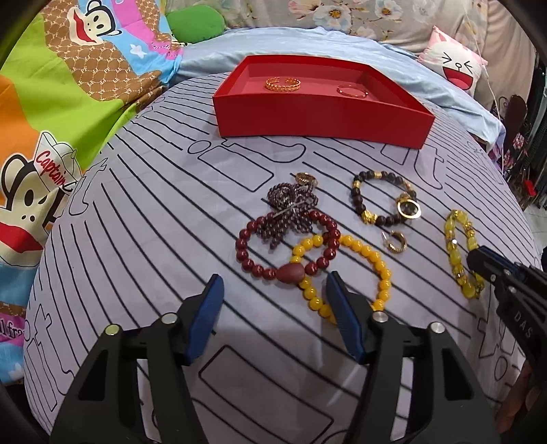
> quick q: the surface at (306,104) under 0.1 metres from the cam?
no
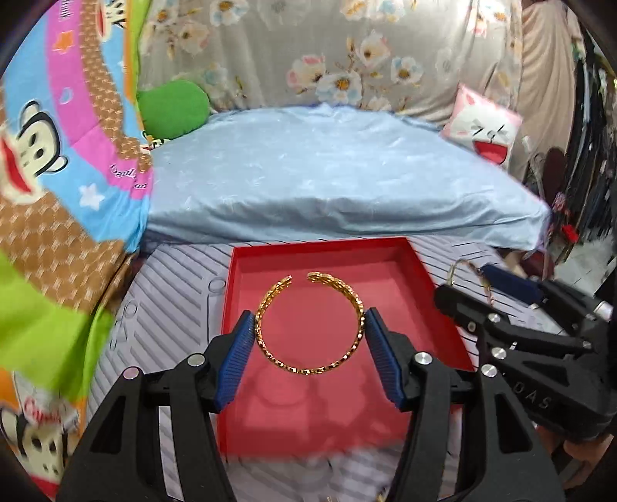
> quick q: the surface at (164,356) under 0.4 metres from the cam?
yes
